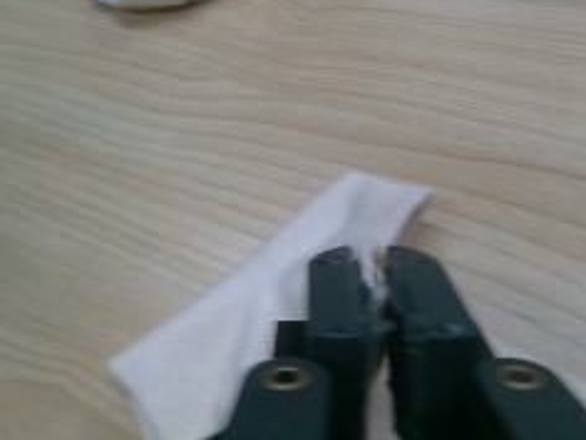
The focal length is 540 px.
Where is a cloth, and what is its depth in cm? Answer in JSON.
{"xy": [180, 369], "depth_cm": 12.8}
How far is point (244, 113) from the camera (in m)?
0.193
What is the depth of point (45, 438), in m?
0.143
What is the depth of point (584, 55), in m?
0.173
